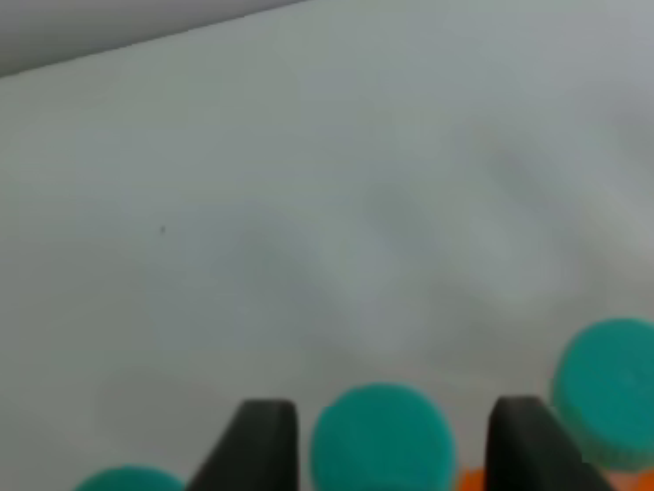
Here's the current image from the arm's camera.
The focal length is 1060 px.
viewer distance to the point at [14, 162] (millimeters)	332
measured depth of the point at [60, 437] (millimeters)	285
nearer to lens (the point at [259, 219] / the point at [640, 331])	point at [640, 331]
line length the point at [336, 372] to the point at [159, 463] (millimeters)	52
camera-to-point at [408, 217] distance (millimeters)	318
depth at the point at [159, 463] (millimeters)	280
